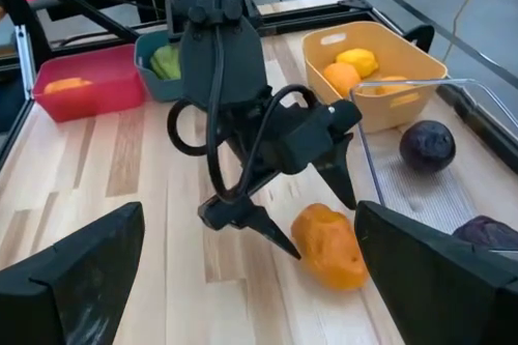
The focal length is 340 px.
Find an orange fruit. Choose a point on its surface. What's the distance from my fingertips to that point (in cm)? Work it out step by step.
Where the fingertips would meet: at (251, 220), depth ≈ 10.9 cm
Orange fruit: at (340, 74), depth ≈ 52.7 cm
Forward = object depth − fingertip depth = 52.7 − 10.9 = 41.8 cm
Right of the fingertips ≈ 17.9 cm
Down from the fingertips ≈ -15.7 cm
Straight-line distance = √(forward² + right² + down²) = √(41.8² + 17.9² + (-15.7)²) = 48.1 cm
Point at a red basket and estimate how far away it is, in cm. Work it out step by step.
Position in the image: (114, 94)
Edges: (33, 94), (139, 74)
Apparent size = √((139 − 33)² + (94 − 74)²) = 108 px
True size ≈ 18.2 cm
Depth = focal length × true size ÷ apparent size = 340 × 18.2 ÷ 108 = 57.3 cm
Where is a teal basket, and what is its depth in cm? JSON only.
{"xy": [165, 90], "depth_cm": 59.5}
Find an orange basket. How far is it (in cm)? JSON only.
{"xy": [391, 110], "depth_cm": 46.2}
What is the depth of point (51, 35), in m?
0.929
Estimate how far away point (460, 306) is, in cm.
6.6
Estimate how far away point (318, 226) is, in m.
0.347
